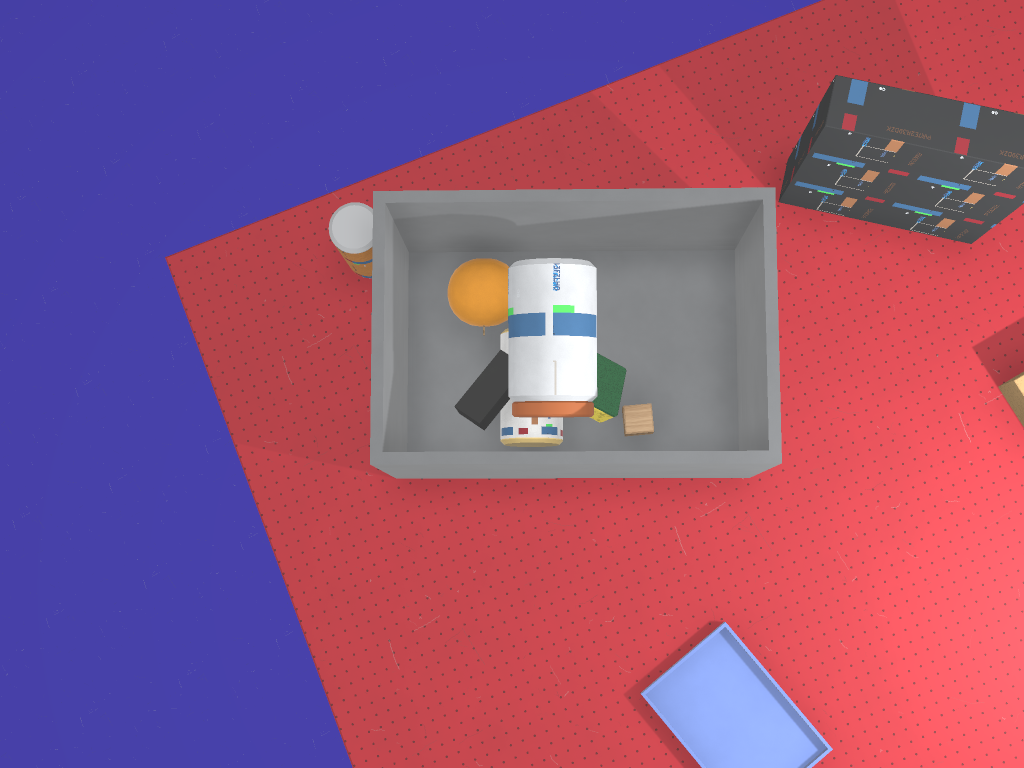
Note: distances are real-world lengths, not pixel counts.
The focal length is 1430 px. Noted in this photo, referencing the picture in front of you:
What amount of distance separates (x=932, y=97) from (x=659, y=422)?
446mm

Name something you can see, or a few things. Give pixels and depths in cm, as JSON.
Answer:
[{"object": "box", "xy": [908, 161], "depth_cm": 133.4}, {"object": "jar", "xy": [552, 337], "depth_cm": 135.3}]

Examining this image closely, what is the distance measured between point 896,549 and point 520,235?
519 mm

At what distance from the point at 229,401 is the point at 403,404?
7.89 inches

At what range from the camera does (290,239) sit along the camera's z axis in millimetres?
1577

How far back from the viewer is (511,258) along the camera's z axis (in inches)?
61.53

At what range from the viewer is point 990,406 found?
1529 mm

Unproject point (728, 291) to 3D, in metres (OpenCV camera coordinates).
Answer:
(0.236, -0.101, 1.551)

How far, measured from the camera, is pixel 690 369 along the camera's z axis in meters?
1.541

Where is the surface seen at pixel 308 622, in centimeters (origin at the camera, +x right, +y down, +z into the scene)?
(-21.7, 25.5, 152.3)

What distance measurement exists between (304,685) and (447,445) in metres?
1.019

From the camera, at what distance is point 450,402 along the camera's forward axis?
1.545m

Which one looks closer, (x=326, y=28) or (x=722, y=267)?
(x=722, y=267)

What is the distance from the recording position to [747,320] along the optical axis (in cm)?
145.5

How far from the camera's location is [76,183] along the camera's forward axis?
253.6 centimetres

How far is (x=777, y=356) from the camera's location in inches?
52.04

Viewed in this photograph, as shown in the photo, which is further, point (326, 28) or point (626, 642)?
point (326, 28)
